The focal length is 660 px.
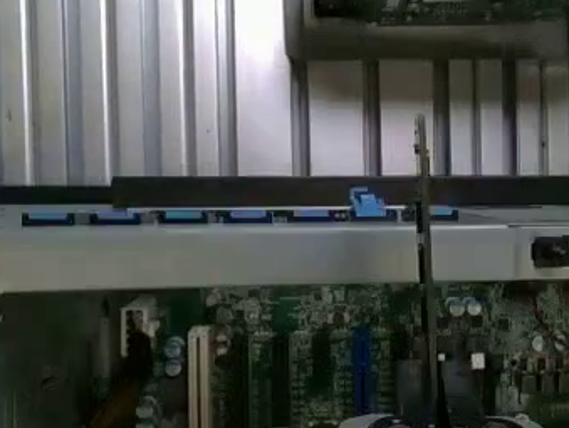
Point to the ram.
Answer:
(423, 208)

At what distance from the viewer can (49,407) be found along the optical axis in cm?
26.5

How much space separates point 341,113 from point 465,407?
26.1 centimetres

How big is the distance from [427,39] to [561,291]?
0.157 metres

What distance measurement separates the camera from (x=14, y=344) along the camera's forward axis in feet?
0.762

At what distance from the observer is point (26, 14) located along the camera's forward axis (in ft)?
1.175

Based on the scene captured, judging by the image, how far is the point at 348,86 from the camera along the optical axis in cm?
36.3

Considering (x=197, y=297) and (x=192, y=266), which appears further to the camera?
(x=197, y=297)

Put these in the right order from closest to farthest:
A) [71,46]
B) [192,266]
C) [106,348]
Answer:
[192,266], [106,348], [71,46]

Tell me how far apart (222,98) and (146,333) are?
0.427ft

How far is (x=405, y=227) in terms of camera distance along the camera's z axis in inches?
7.69

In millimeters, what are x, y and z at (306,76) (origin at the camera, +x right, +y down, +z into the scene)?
(13, -75, 362)

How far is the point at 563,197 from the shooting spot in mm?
346

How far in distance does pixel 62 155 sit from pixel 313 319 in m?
0.156

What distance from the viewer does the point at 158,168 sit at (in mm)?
364

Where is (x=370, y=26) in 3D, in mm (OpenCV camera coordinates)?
(45, -98, 338)

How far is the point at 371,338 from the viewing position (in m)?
0.349
